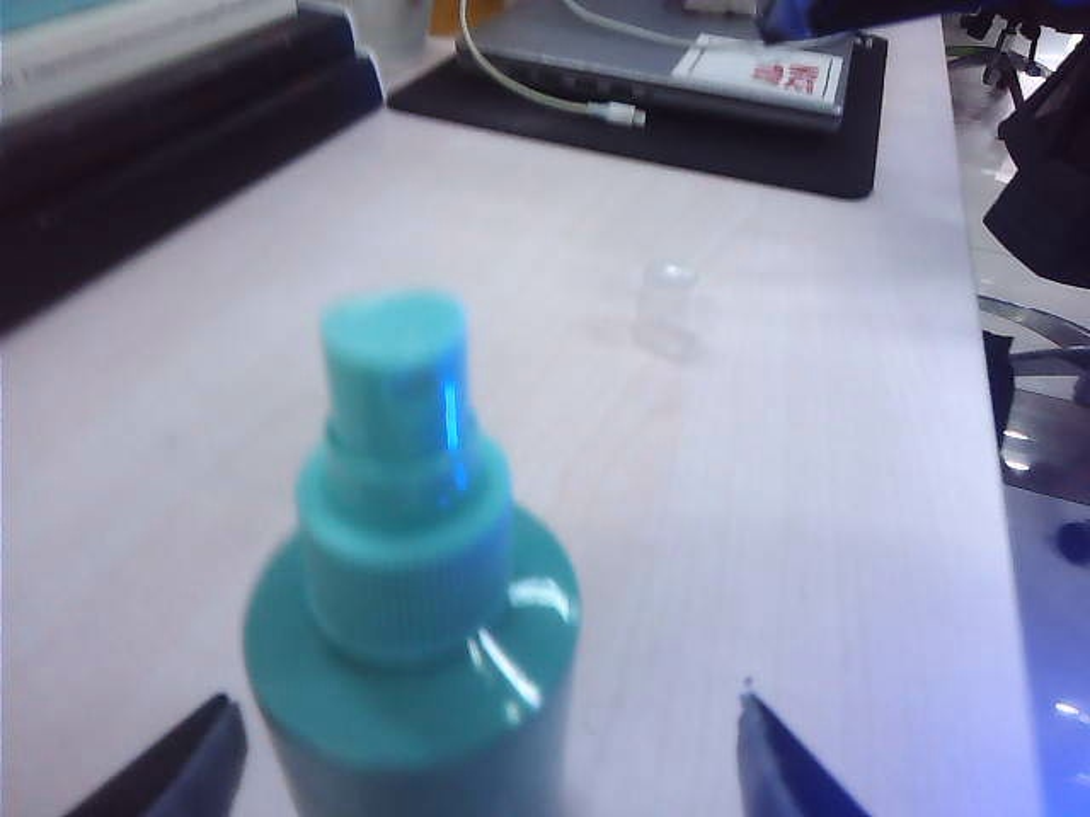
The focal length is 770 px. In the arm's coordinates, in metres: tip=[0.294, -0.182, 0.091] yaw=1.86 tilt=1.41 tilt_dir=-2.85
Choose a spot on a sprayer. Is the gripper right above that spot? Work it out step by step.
Sprayer: at (409, 630)
Where the gripper would land: (483, 720)
Gap right in the image ≈ -0.008 m
Gap up in the image ≈ 0.002 m
Image right, in the arm's axes = (cos(yaw), sin(yaw)) = (cos(1.86), sin(1.86)) = (-0.285, 0.958)
Image up, in the arm's axes = (-sin(yaw), cos(yaw)) = (-0.958, -0.285)
Move = gap right × image right + gap up × image up = -0.008 × (-0.285, 0.958) + 0.002 × (-0.958, -0.285) = (0.000, -0.008) m
New position = tip + move = (0.294, -0.182) + (0.000, -0.008) = (0.294, -0.190) m
Distance to move = √(0.000² + (-0.008)²) = 0.008 m
Lined up (within 0.02 m)? 0.008 < 0.02, so yes
